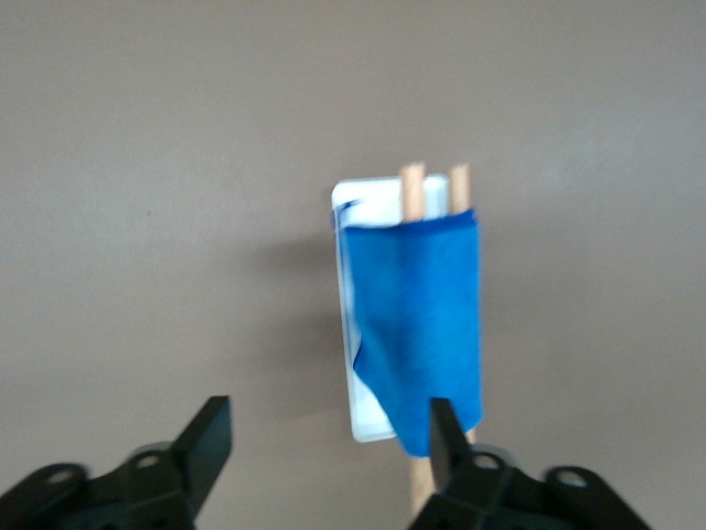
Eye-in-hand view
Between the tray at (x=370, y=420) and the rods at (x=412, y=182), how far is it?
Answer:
Around 24.4cm
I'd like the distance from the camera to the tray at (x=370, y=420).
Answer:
Around 40.2cm
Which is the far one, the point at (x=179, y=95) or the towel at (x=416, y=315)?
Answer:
The point at (x=179, y=95)
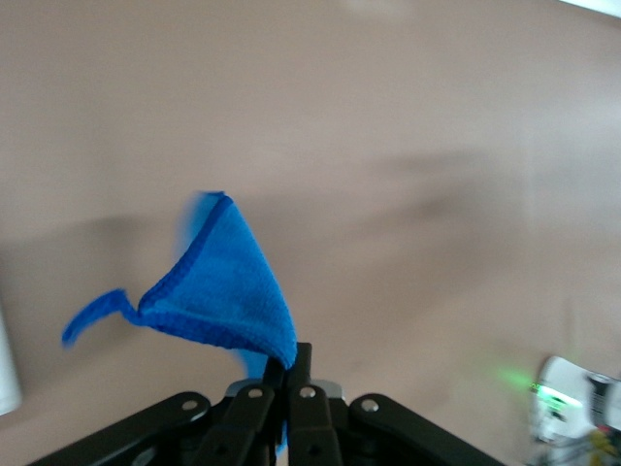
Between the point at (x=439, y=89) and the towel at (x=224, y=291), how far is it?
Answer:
Around 69.5cm
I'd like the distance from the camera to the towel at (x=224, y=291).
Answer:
Around 15.2cm
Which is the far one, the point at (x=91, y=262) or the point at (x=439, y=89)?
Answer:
The point at (x=439, y=89)
